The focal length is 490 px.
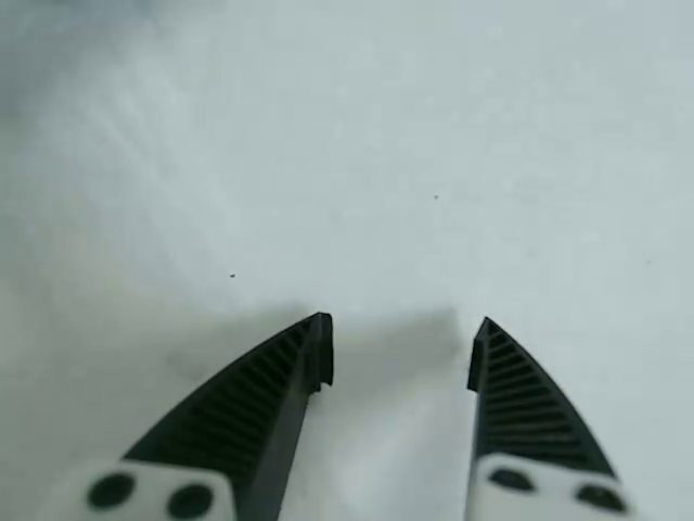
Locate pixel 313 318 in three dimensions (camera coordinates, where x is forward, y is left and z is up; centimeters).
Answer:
(12.2, 1.1, -1.4)

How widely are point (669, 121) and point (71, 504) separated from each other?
0.156 m

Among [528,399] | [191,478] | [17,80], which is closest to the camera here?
[191,478]

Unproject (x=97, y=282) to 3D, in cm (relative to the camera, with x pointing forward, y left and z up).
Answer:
(12.8, 6.8, -0.6)

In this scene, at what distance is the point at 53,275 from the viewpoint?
12.7 cm

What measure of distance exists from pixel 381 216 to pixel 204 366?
0.202 ft

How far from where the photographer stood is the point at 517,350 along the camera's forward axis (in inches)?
4.34

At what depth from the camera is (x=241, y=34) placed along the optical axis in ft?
0.412

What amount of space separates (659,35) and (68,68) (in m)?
0.154

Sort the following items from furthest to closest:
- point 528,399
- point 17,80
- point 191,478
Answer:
point 17,80, point 528,399, point 191,478

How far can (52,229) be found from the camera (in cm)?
12.7

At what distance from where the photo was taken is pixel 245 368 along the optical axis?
103 millimetres

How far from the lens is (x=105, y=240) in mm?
127

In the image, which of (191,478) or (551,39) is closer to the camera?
(191,478)

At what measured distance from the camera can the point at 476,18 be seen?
0.128 meters

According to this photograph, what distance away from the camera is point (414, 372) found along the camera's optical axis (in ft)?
0.436

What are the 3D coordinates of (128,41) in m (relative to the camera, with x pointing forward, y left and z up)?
(0.125, 0.059, 0.056)

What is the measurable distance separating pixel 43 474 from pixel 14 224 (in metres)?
0.067

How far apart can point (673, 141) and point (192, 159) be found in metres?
0.128

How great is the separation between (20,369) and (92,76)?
78 mm

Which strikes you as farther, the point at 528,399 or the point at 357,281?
the point at 357,281

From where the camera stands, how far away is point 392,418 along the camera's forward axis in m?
0.133
